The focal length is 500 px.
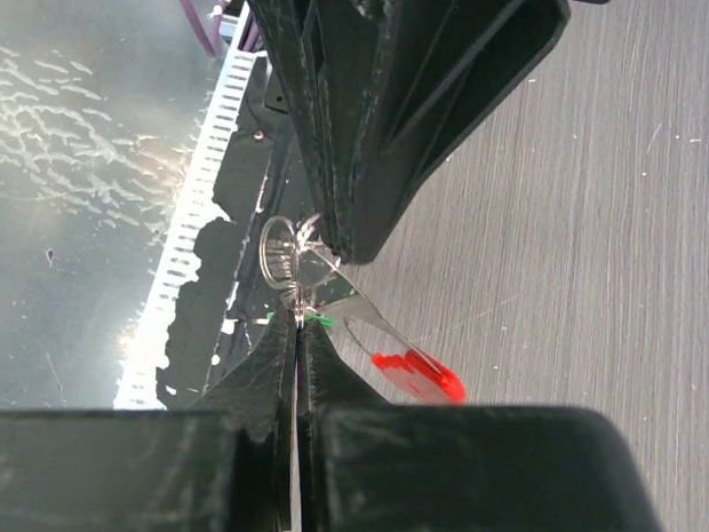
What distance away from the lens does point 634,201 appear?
0.49 meters

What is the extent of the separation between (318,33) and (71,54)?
18.42 inches

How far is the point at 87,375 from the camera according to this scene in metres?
0.38

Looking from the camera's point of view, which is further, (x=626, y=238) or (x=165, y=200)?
(x=626, y=238)

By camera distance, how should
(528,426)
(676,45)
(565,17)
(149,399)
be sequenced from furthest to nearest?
(676,45), (149,399), (565,17), (528,426)

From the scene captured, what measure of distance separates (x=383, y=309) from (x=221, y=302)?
13.9 centimetres

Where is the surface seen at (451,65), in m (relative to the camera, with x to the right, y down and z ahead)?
(0.021, -0.044, 0.110)

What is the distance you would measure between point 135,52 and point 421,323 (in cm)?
37.1

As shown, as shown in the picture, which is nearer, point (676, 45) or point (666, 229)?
point (666, 229)

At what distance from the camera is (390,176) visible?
0.13 metres

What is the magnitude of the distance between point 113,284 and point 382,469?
0.42 meters

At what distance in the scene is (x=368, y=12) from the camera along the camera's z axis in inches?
3.25

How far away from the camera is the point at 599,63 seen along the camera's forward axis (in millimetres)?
519

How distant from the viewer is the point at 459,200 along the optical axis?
1.522 ft

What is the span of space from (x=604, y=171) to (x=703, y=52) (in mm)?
182

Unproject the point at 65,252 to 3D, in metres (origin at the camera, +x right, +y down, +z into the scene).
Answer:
(-0.250, -0.012, 0.404)

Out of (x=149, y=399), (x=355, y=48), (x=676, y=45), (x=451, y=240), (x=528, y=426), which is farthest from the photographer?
(x=676, y=45)

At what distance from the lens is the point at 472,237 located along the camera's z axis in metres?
0.46

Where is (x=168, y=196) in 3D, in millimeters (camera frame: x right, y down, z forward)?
(-166, -62, 428)

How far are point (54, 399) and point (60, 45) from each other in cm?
33.2

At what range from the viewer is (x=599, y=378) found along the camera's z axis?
1.444 ft

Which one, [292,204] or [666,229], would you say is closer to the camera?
[292,204]

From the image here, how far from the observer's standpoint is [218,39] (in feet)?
1.55
